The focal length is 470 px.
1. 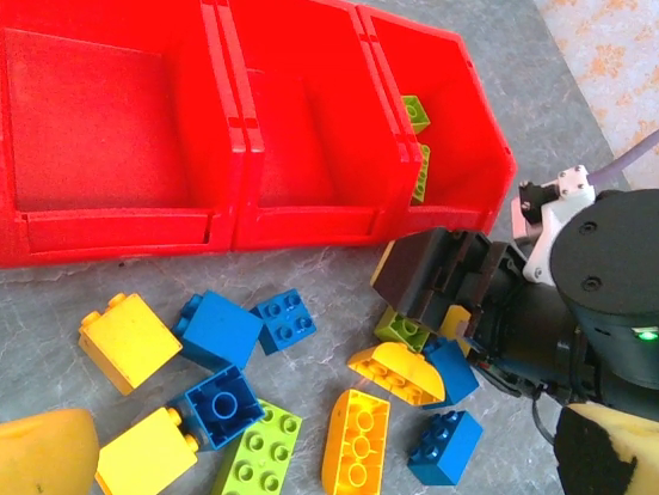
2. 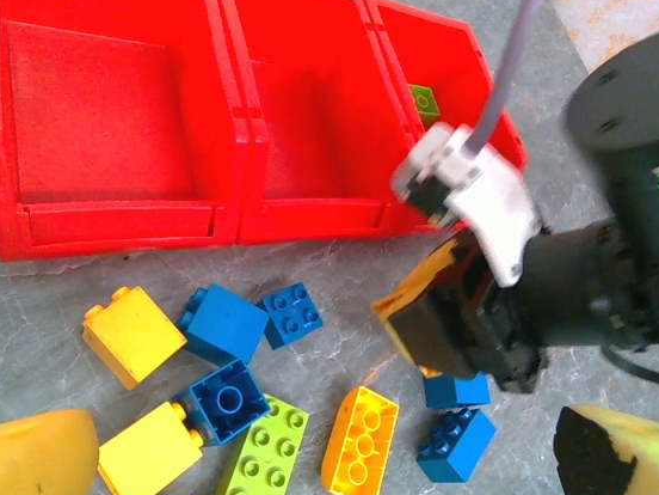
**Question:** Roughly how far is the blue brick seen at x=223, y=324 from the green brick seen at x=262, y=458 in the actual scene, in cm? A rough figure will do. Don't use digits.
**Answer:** seven centimetres

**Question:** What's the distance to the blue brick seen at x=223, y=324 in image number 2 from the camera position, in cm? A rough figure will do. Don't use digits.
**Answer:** twenty-five centimetres

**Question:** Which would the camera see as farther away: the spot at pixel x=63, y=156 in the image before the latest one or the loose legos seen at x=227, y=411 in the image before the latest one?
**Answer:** the spot at pixel x=63, y=156 in the image before the latest one

